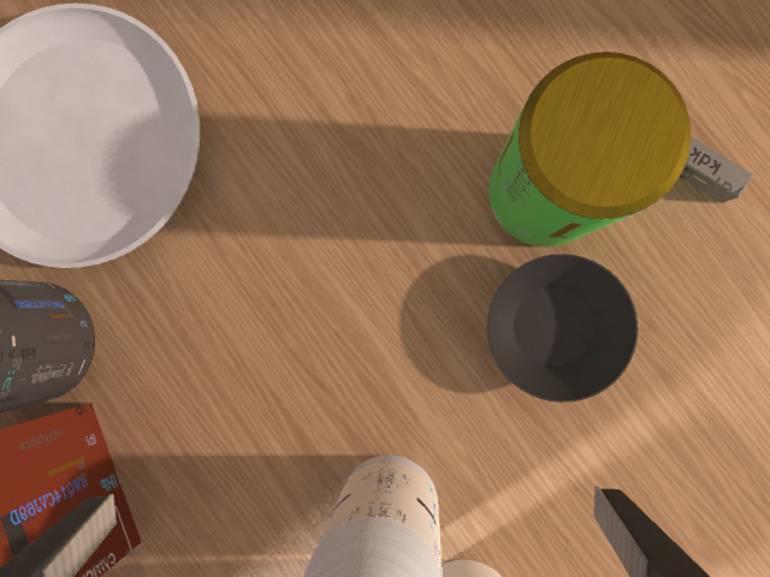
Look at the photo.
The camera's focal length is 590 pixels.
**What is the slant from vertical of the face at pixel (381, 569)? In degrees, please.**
25 deg

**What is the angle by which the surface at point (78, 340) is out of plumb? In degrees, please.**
0 deg

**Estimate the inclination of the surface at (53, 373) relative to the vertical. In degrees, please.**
0 deg

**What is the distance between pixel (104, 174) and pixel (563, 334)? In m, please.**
0.29 m

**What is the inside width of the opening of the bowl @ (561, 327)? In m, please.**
0.08 m

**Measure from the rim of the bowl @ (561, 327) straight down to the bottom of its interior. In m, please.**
0.02 m

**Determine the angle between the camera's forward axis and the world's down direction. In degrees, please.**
4 deg

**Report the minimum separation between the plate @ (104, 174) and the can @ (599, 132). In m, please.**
0.17 m

